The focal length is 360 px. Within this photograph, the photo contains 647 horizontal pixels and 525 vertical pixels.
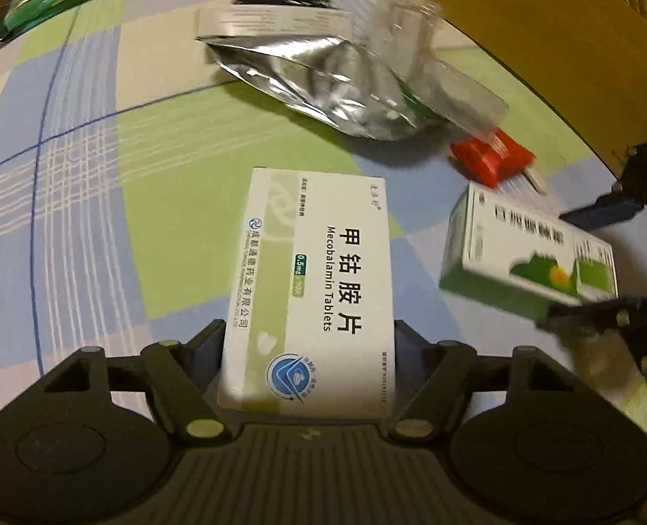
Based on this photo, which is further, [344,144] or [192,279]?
[344,144]

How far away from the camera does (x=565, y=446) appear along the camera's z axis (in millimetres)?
48

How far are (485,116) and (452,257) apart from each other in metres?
0.089

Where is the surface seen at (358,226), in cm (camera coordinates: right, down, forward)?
(1.6, -1.6, 15.9)

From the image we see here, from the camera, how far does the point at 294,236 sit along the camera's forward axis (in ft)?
0.507

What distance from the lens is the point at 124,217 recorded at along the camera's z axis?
7.39 inches

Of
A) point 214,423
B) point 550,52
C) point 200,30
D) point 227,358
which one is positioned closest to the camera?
point 214,423

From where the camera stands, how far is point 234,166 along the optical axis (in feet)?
0.695

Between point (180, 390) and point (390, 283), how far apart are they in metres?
0.096

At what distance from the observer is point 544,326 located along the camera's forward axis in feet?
0.601

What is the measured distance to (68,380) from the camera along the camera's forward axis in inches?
2.71

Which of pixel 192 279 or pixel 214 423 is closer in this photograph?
pixel 214 423

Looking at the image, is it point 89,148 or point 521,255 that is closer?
point 521,255

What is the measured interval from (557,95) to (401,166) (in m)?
0.213

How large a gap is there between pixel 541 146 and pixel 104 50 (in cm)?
42.4

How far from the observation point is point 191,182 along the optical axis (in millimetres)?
203

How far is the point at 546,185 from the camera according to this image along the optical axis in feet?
0.757

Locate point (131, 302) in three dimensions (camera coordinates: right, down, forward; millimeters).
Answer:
(-100, 22, 167)

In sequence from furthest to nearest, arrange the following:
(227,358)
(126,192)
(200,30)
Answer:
1. (200,30)
2. (126,192)
3. (227,358)

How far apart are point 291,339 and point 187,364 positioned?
0.142 feet

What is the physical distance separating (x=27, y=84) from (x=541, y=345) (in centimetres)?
48.3

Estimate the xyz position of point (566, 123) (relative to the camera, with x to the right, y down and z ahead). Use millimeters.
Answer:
(250, -136, 281)

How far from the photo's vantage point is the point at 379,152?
8.99 inches
